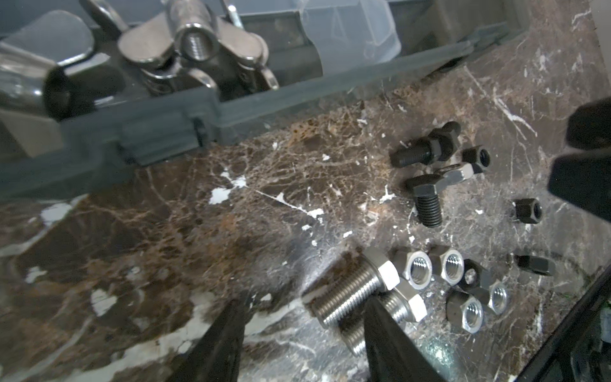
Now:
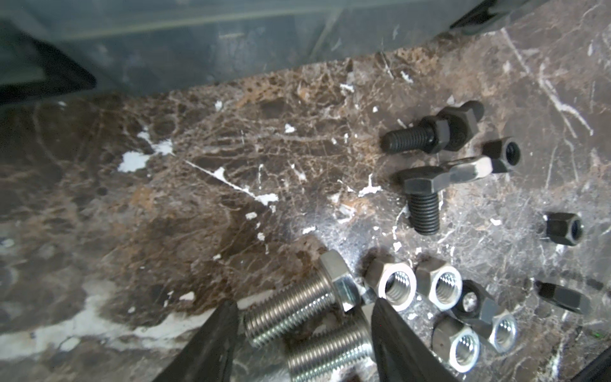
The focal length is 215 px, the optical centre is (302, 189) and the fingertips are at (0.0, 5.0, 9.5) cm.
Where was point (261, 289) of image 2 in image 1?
[318, 285]
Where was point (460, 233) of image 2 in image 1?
[455, 223]
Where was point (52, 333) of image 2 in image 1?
[171, 339]
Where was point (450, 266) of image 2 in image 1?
[453, 249]
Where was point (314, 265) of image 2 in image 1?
[354, 261]
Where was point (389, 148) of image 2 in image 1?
[398, 164]
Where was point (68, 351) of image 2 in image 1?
[183, 353]
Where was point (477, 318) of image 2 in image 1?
[478, 287]
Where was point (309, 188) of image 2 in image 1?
[344, 201]
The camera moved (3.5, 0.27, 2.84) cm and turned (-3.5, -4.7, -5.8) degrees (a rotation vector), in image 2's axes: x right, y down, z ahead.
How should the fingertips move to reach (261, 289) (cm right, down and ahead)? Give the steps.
Same point in image 1: (318, 285)
Lens distortion: small
With the camera's turn undone = (318, 285) rotated by (3.5, 4.7, 5.8) degrees = (326, 272)
Shift in x = 326 − 261 = 65 px
Pixels from centre = 326 − 302 = 24 px
Depth = (focal length × move right − pixels from centre × move ahead) / shift = (215 × 3.5 − 24 × 2.84) / 65 = (752.5 − 68.16) / 65 = 684.34 / 65 = 10.5 cm
Right of the camera ≈ -2.0 cm
Down from the camera ≈ 4.6 cm
From the fingertips = (right, down, depth) − fingertips = (-2.0, 4.6, 10.5) − (0.0, 5.0, 9.5) = (-2.0, -0.4, 1.0) cm
Would closing now pinch that exact spot? maybe
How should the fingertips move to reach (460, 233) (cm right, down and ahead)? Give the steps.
Same point in image 1: (455, 223)
Lens distortion: small
With the camera's turn undone = (455, 223) rotated by (3.5, 4.7, 5.8) degrees = (478, 228)
Shift in x = 478 − 460 = 18 px
Pixels from centre = 478 − 302 = 176 px
Depth = (focal length × move right − pixels from centre × move ahead) / shift = (215 × 3.5 − 176 × 2.84) / 18 = (752.5 − 499.84) / 18 = 252.66 / 18 = 14.0 cm
Right of the camera ≈ 10.3 cm
Down from the camera ≈ 2.6 cm
From the fingertips = (right, down, depth) − fingertips = (10.3, 2.6, 14.0) − (0.0, 5.0, 9.5) = (10.3, -2.4, 4.5) cm
Would closing now pinch that exact spot? no
